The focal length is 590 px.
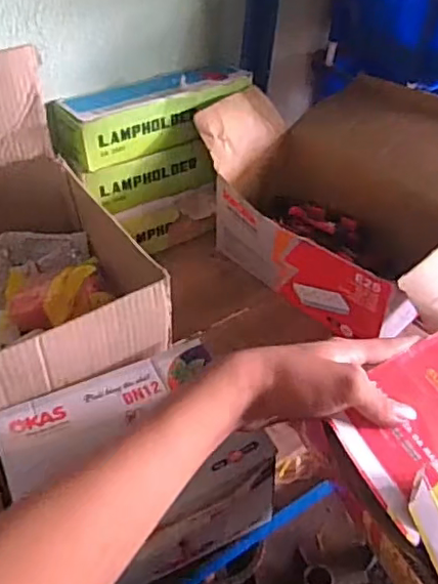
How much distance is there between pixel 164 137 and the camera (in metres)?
0.724

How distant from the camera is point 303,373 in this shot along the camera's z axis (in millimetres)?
394

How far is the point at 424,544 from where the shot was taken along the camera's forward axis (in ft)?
1.280

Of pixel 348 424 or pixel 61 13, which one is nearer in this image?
pixel 348 424

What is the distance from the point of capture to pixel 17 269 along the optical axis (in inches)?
25.36

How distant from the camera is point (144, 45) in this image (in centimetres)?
71.7

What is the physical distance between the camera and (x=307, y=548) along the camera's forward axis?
0.993m

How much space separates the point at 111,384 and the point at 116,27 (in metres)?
0.427

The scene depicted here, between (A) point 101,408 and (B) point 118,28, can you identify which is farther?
(B) point 118,28

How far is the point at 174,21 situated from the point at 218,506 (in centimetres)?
57.0

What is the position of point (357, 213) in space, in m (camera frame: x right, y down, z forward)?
(0.176, -0.100, 0.746)

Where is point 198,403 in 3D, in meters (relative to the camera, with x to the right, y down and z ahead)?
(-0.013, 0.068, 0.367)

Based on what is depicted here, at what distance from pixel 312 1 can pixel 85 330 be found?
0.651 m

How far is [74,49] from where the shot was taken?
2.212ft

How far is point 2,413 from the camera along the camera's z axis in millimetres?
498

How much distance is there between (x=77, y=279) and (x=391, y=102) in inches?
17.89

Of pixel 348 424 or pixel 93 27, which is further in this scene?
pixel 93 27

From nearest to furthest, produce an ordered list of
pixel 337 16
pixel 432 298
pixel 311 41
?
pixel 432 298 → pixel 337 16 → pixel 311 41

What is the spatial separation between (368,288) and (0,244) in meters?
0.423

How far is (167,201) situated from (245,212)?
0.124 metres

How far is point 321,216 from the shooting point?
0.769 meters

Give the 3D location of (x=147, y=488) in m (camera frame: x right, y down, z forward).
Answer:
(-0.041, 0.111, 0.342)

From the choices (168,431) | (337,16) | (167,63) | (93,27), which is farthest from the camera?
(337,16)
